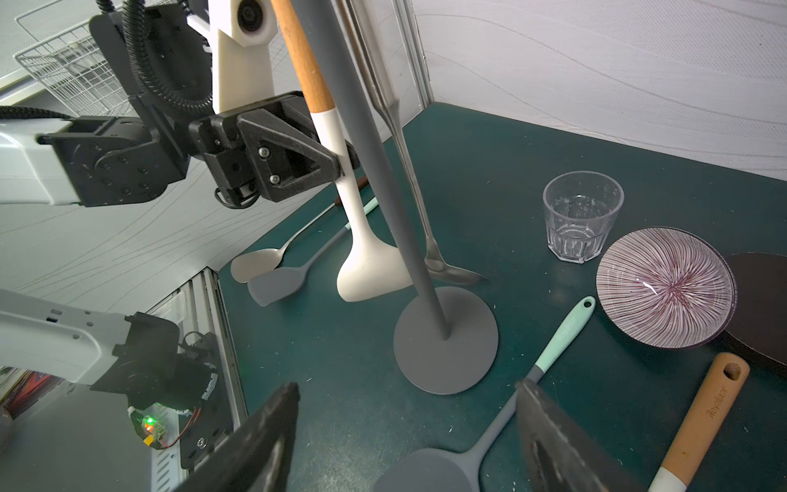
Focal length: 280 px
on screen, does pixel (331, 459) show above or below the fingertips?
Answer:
Below.
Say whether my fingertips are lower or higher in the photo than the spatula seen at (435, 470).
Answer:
Higher.
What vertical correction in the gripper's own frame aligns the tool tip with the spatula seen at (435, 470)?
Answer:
Down 245 millimeters.
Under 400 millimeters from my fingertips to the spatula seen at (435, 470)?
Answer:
Yes.
